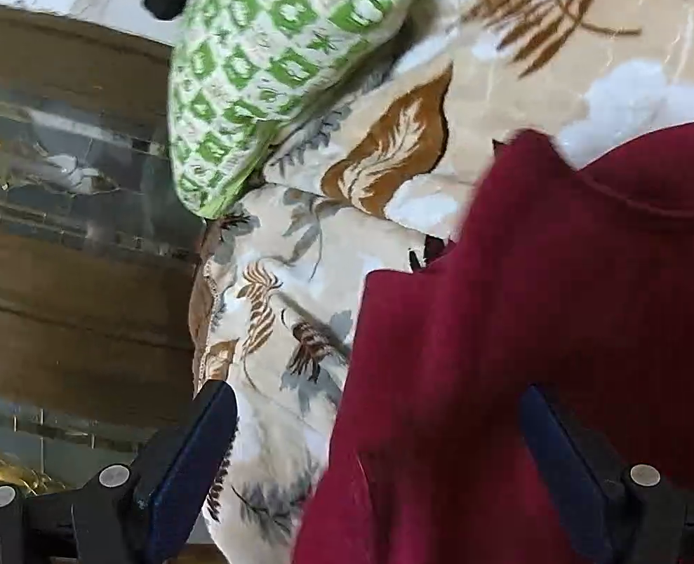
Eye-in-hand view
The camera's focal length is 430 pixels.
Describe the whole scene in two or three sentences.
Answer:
A gripper with two dark fingers is held over a piece of dark red fabric on a beige bedspread printed with brown, grey and white leaves. A green and white patterned pillow or cushion lies near the top. Along the left side is a brown surface with shiny, dark decorative panels.
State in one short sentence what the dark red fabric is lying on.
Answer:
The dark red fabric is lying on a beige blanket with a leaf pattern.
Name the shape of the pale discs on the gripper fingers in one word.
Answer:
Round
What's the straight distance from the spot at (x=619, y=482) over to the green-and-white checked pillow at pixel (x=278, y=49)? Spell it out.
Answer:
Thirty-eight centimetres.
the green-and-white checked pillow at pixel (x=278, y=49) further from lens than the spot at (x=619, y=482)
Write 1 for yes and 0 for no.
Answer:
1
